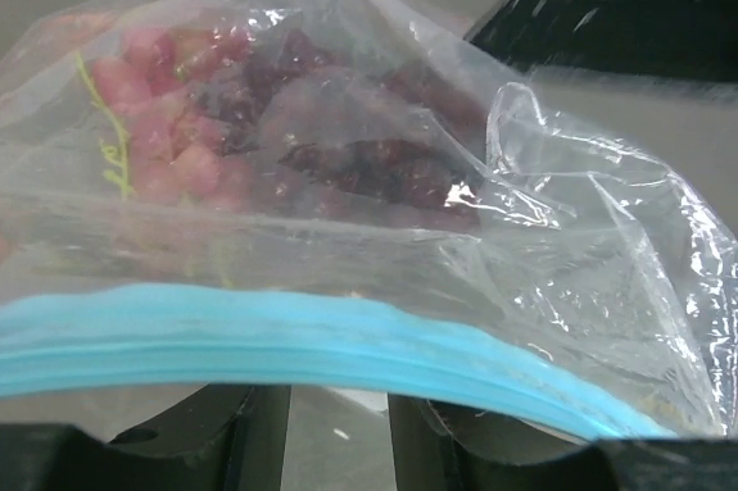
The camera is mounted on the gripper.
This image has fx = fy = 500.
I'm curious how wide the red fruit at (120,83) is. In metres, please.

0.022 m.

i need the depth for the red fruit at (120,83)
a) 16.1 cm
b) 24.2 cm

b) 24.2 cm

